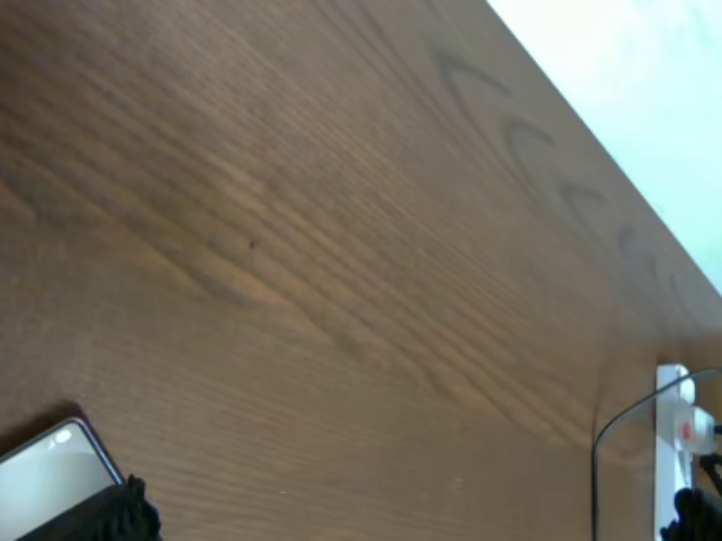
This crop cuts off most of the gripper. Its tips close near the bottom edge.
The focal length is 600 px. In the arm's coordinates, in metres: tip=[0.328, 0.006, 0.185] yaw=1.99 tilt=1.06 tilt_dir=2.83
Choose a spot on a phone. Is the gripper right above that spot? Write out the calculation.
Phone: pixel (59, 468)
Where the gripper would land: (21, 483)
Error right in the picture ≈ 0.012 m
Error up in the picture ≈ 0.005 m
Picture right, in the arm's axes = (cos(yaw), sin(yaw)) = (cos(1.99), sin(1.99)) = (-0.407, 0.913)
Picture up, in the arm's axes = (-sin(yaw), cos(yaw)) = (-0.913, -0.407)
Move = error right · picture right + error up · picture up = 0.012 · (-0.407, 0.913) + 0.005 · (-0.913, -0.407) = (-0.009, 0.009) m
Goal = tip + move = (0.328, 0.006) + (-0.009, 0.009) = (0.319, 0.015) m
Length of the move = √((-0.009)² + 0.009²) = 0.013 m
Lined up (within 0.02 m)? 0.013 < 0.02, so yes
